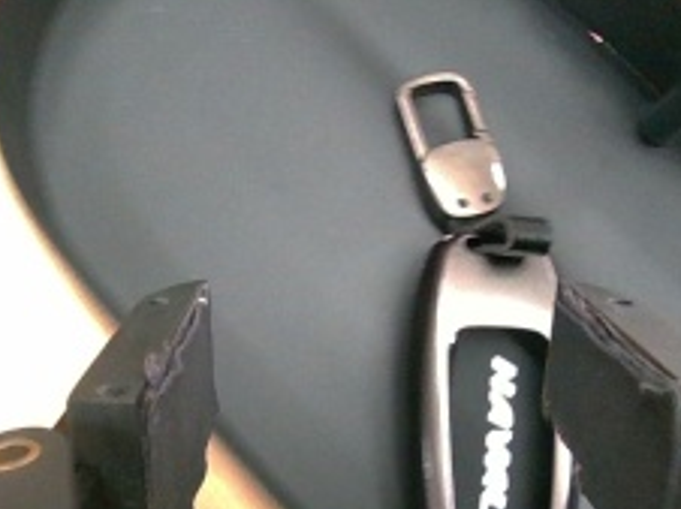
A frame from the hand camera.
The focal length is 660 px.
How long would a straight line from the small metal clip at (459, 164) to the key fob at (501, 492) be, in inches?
3.3 in

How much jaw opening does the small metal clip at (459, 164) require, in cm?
2.0 cm

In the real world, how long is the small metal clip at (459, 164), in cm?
4.1 cm

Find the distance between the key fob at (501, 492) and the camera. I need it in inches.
5.6 in

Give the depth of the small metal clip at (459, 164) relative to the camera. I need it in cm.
17.2 cm

